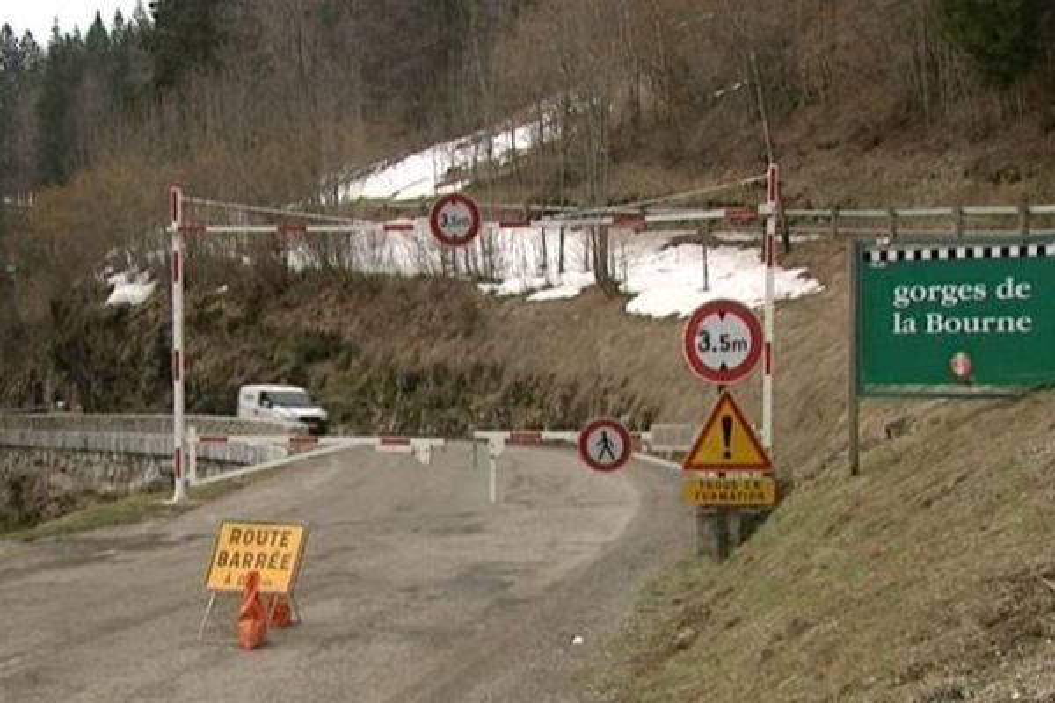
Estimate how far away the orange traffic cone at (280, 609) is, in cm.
1225.8
